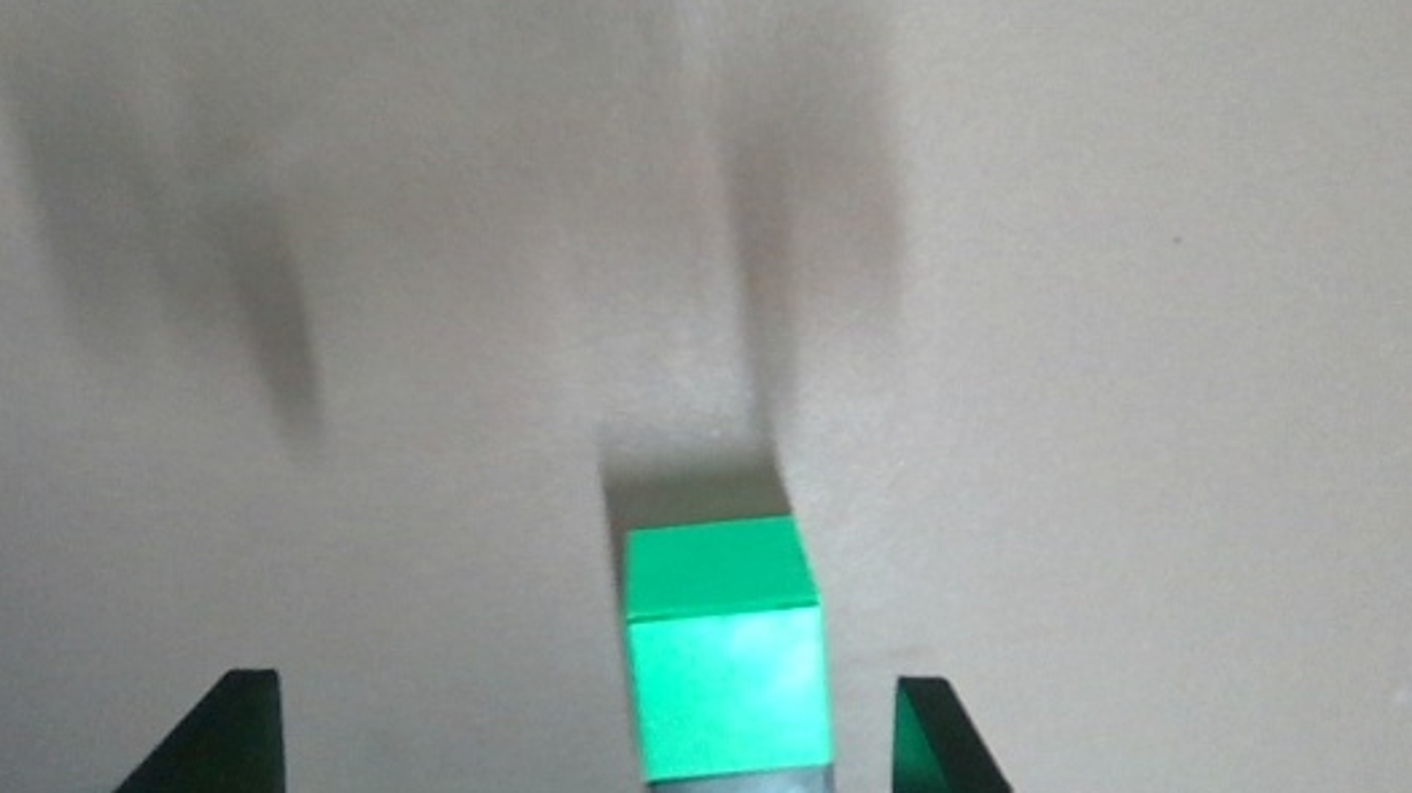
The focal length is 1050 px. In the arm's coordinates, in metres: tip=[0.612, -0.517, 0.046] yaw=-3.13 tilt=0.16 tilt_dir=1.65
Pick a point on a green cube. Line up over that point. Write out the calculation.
Green cube: pixel (722, 606)
Where the gripper would land: (603, 592)
Offset right in the picture ~ 0.022 m
Offset up in the picture ~ 0.014 m
Picture right, in the arm's axes = (cos(yaw), sin(yaw)) = (cos(-3.13), sin(-3.13)) = (-1.000, -0.012)
Picture up, in the arm's axes = (-sin(yaw), cos(yaw)) = (0.012, -1.000)
Move = offset right * picture right + offset up * picture up = 0.022 * (-1.000, -0.012) + 0.014 * (0.012, -1.000) = (-0.022, -0.014) m
Goal = tip + move = (0.612, -0.517) + (-0.022, -0.014) = (0.590, -0.531) m
Length of the move = sqrt((-0.022)**2 + (-0.014)**2) = 0.026 m
Lined up before the move (within 0.02 m)? 0.026 >= 0.02, so no
